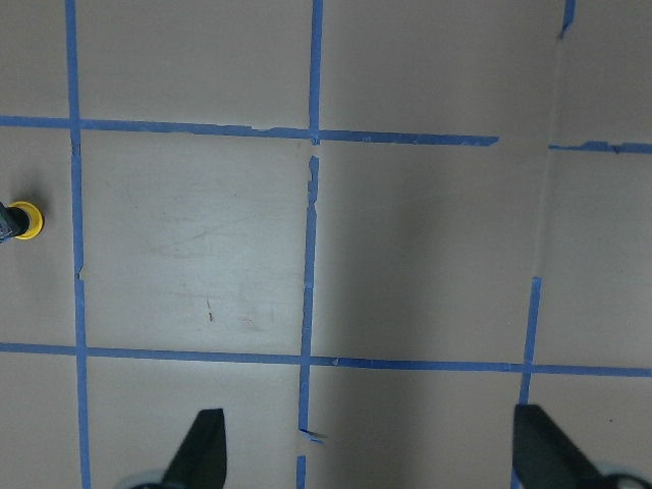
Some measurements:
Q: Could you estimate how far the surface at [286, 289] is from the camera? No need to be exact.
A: 50 cm
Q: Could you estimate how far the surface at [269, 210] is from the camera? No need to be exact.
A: 49 cm
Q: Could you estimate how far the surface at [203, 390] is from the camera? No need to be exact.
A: 52 cm
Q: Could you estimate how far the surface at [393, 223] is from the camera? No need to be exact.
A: 49 cm
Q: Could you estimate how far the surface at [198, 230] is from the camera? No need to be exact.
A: 49 cm
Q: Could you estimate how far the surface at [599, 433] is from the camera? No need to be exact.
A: 53 cm
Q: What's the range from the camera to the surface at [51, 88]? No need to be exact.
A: 47 cm
